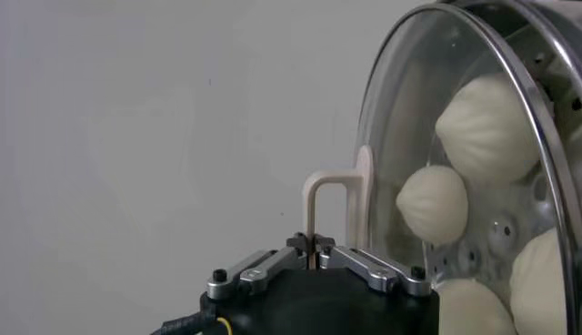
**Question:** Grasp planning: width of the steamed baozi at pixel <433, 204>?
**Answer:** Around 6.1cm

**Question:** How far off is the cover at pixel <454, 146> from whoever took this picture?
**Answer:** Around 22.5cm

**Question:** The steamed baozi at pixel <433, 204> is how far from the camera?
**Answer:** Around 27.2cm

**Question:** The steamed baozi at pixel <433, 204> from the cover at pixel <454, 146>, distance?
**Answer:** Around 6.8cm

